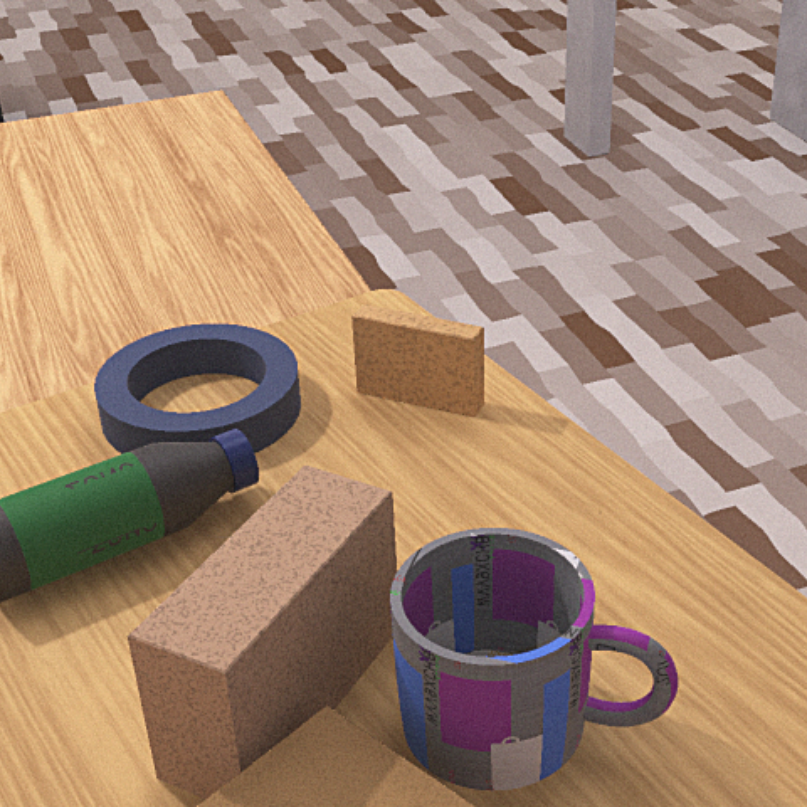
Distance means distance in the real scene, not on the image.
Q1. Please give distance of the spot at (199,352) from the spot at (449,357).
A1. Around 6.1 inches

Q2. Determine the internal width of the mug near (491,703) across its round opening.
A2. Around 2.8 inches

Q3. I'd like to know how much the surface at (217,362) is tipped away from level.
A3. Around 90 degrees

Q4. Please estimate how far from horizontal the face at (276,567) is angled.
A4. Around 0 degrees

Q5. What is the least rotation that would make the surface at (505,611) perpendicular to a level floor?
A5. Around 2 degrees

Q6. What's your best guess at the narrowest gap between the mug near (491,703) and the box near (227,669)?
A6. Around 0.9 inches

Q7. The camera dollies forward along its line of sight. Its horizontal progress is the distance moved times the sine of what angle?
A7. Around 56 degrees

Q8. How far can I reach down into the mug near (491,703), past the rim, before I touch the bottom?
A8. Around 2.5 inches

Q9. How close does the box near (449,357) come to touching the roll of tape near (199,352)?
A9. Around 1.3 inches

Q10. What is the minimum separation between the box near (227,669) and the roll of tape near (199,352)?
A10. Around 4.9 inches

